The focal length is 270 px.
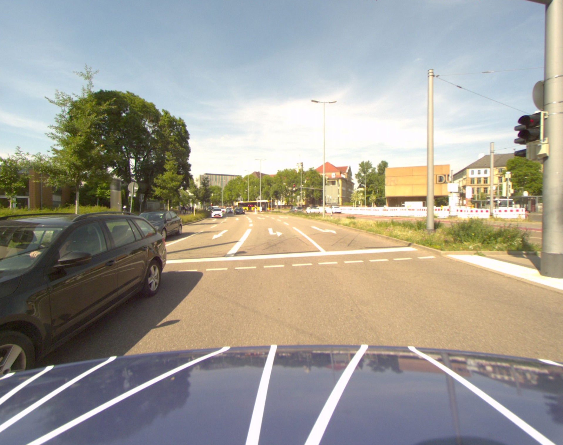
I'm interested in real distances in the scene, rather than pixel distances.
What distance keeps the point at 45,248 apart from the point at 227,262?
5194 mm

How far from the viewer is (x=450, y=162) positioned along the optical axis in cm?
4064

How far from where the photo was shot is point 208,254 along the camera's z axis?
937cm

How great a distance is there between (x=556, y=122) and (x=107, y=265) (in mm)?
7925

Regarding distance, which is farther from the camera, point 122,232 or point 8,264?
point 122,232

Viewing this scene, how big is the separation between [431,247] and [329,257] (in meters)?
3.25

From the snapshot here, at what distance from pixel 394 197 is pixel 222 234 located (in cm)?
3942

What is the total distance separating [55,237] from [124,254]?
3.90 feet

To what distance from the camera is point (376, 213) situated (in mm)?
40883

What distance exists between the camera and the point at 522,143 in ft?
17.1

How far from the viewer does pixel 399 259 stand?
7891mm

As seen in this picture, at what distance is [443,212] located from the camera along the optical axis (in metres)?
26.6

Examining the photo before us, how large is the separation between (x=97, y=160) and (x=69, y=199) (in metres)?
33.1

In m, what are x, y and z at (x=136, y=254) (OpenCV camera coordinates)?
(-2.30, 0.50, 4.20)

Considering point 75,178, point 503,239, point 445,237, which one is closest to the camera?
point 503,239

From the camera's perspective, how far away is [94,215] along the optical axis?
2188 cm

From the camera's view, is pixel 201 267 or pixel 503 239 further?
pixel 503 239

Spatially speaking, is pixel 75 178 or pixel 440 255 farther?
pixel 75 178

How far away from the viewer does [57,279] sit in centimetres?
253

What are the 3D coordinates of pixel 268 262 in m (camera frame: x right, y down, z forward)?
(-0.40, 1.15, 7.90)

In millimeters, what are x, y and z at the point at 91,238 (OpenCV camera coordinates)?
(-2419, 200, 3351)

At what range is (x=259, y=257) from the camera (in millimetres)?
8640

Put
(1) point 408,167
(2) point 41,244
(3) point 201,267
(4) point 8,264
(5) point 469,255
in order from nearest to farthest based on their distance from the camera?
(2) point 41,244
(4) point 8,264
(3) point 201,267
(5) point 469,255
(1) point 408,167
